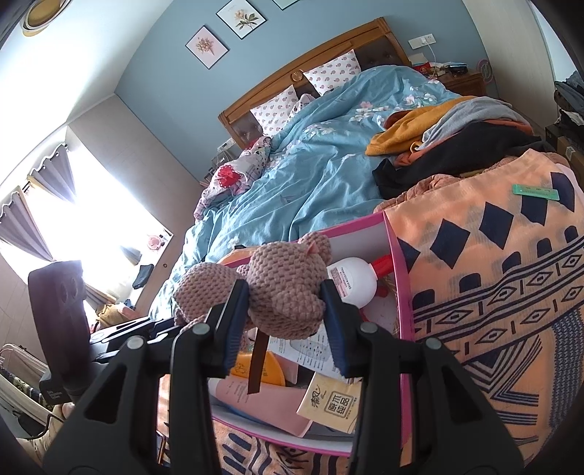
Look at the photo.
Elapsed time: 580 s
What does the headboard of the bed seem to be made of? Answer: Brown wood
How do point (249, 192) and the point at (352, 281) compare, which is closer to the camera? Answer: the point at (352, 281)
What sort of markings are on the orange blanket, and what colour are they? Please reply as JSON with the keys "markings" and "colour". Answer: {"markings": "rows of repeated shapes", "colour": "dark"}
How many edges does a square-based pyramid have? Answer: Eight edges
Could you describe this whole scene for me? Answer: A black gripper holds a soft, textured pinkish-brown item above an open box with a pink rim, which contains an assortment of objects. The box sits on a bed with blue bedding and a patterned orange blanket. Behind it are a wooden headboard, pillows and framed pictures on a blue-grey wall.
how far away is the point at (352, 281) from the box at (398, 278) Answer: 3.2 inches
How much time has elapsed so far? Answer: The elapsed time is 580 seconds.
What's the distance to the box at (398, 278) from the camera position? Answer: 6.8 inches
